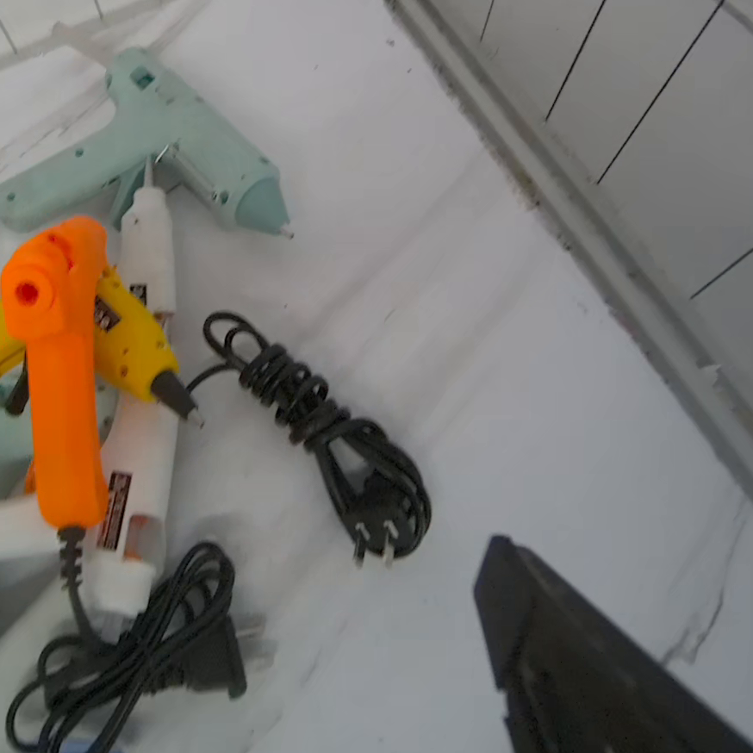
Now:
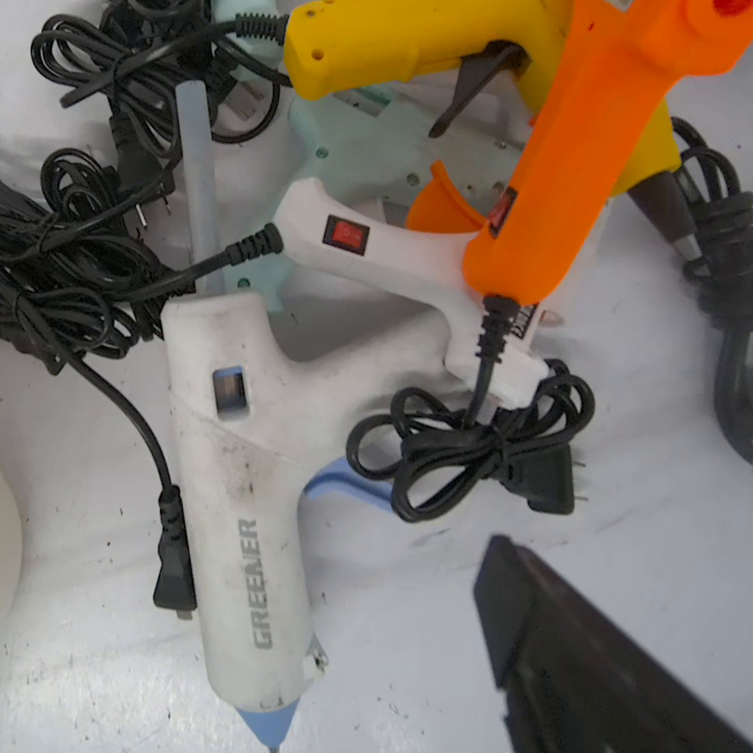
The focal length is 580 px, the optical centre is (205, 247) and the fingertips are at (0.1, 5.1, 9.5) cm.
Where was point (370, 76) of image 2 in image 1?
out of view
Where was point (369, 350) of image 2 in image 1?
[26, 618]
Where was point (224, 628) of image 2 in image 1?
out of view
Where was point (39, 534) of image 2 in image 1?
out of view
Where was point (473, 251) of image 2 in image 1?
[40, 499]
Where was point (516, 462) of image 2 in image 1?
[178, 661]
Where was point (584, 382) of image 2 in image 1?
[224, 552]
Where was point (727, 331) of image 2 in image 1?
[315, 452]
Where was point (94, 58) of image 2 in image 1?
out of view
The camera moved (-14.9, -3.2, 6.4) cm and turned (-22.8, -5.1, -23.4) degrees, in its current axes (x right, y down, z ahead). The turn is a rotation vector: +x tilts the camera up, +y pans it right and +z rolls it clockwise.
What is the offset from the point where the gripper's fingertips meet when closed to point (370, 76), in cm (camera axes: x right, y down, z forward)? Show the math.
Same point in image 1: out of view, so can't triangulate
Depth by eye ~ 22.1 cm
Right of the camera ~ 6.3 cm
Down from the camera ~ -6.1 cm
Offset = (right, down, depth) - fingertips = (6.3, -6.1, 22.1) - (0.1, 5.1, 9.5) = (6.2, -11.2, 12.6) cm
Is that point where the fingertips would close? no
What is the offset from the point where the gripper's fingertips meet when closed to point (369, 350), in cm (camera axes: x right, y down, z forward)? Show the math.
Same point in image 1: (26, 618)
Lens distortion: small
Corrected for the turn = (26, 618) rotated by (22.8, 5.1, 23.4) degrees = (29, 274)
Disparity in x = 29 - 369 = -340 px
Pixels from centre = 29 - 205 = -176 px
Depth = (focal length * move right - pixels from centre * move ahead) / disparity = (580 * (-14.9) - (-176) * 6.4) / (-340) = (-8642 - (-1126.4)) / (-340) = -7515.6 / (-340) = 22.1 cm
Right of the camera ~ 6.3 cm
Down from the camera ~ 3.7 cm
Offset = (right, down, depth) - fingertips = (6.3, 3.7, 22.1) - (0.1, 5.1, 9.5) = (6.2, -1.4, 12.6) cm
Is that point where the fingertips would close? no
